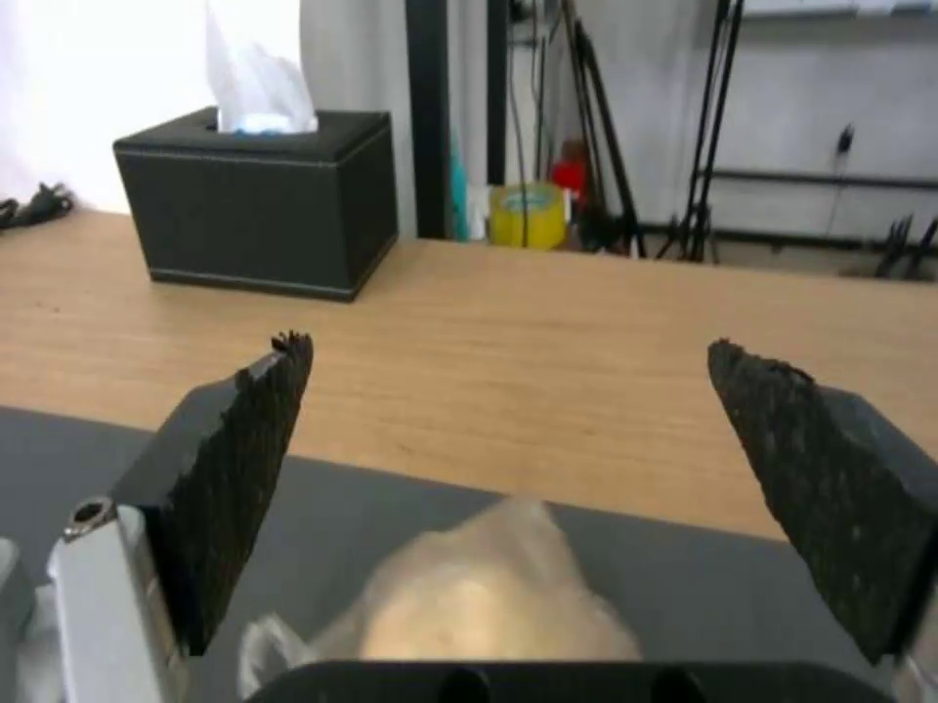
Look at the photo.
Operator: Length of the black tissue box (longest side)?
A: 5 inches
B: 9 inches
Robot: B
